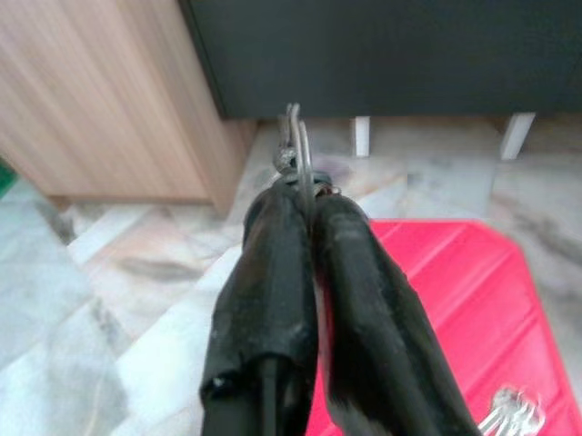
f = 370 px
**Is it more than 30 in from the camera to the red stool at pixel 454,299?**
nope

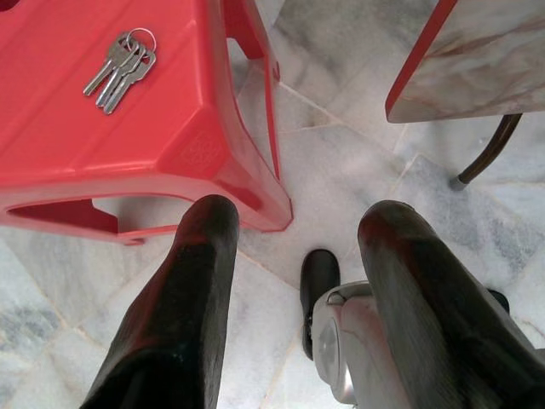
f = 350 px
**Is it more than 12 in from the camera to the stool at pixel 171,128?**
nope

